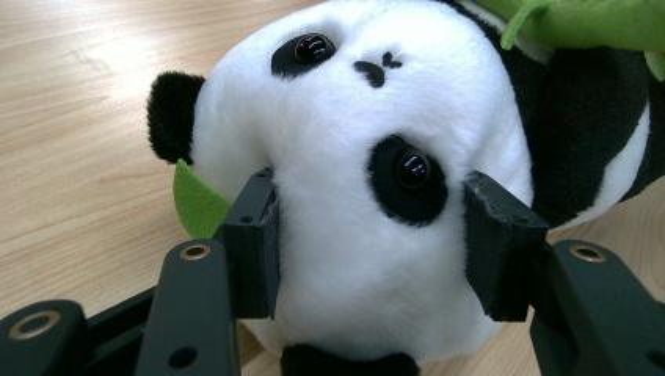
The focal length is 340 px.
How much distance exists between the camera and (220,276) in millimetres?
63

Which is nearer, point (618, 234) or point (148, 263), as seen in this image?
point (148, 263)

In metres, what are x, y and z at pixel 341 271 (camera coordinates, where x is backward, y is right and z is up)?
(-0.083, 0.002, -0.020)

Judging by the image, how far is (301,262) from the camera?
0.283ft

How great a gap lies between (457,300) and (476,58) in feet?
0.23

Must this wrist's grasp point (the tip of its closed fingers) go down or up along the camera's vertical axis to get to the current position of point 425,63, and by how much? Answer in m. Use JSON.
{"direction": "up", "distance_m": 0.038}

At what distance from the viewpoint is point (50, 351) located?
0.159ft

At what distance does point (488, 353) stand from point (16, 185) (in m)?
0.23

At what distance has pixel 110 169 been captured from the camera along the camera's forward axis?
0.556 ft

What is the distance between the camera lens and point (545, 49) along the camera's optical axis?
0.374 feet

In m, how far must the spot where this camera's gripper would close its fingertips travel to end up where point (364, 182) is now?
0.02

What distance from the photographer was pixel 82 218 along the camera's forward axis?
0.15 metres

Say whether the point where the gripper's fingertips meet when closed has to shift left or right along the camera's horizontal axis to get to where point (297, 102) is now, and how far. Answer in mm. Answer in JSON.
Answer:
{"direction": "left", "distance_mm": 20}

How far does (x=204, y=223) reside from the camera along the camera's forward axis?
0.404 feet

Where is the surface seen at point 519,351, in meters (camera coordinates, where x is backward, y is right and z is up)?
(-0.157, 0.087, -0.076)

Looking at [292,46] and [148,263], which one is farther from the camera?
[148,263]

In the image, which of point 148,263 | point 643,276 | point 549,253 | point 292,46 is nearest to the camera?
point 549,253

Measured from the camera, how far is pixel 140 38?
0.23 m

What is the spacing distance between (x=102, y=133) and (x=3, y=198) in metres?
0.05

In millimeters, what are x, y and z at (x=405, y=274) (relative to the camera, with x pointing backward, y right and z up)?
(-85, 18, -22)

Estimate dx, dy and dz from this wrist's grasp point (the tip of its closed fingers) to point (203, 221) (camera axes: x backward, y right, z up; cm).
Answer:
(-1.1, -5.7, -1.0)

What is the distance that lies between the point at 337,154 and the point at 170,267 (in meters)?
0.05

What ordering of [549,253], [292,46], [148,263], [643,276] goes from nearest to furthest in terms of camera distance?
1. [549,253]
2. [292,46]
3. [148,263]
4. [643,276]

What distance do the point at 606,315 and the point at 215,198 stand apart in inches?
4.07

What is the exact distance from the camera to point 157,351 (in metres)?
0.05

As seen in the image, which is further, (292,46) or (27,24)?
(27,24)
